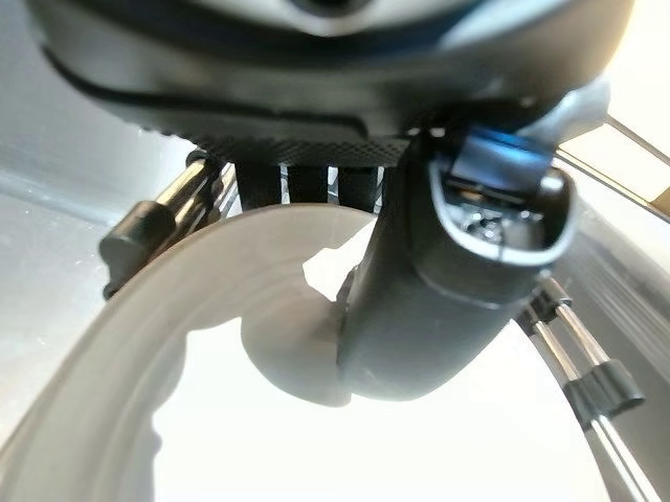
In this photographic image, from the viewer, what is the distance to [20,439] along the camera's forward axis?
2.46 inches

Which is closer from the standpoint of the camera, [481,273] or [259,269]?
[481,273]

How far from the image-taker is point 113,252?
86mm

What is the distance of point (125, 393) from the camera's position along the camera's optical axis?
0.257 ft

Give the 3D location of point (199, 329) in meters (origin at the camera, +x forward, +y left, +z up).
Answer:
(0.091, 0.043, -0.019)

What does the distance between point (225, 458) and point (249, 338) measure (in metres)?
0.033

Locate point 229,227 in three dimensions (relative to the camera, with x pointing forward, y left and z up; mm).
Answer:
(96, 36, 11)

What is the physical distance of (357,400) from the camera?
0.322 ft

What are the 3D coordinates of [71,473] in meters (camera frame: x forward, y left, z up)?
(0.068, 0.060, -0.045)

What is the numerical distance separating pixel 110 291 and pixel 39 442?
0.037m

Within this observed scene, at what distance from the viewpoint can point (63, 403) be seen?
6.8cm

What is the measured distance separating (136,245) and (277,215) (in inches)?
1.56

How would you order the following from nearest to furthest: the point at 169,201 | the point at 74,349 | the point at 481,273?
the point at 481,273
the point at 74,349
the point at 169,201

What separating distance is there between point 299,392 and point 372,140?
0.247 feet

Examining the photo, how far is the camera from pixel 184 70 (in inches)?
1.90

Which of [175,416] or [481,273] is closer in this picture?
[481,273]

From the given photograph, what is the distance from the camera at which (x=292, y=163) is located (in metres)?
0.084

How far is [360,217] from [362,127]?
0.051m

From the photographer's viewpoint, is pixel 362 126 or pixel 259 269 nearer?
pixel 362 126

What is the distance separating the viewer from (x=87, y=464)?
7.1 centimetres

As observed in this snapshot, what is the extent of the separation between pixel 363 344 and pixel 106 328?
6.1cm

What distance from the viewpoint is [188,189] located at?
109 mm

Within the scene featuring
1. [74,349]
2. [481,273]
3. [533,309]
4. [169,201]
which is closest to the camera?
[481,273]
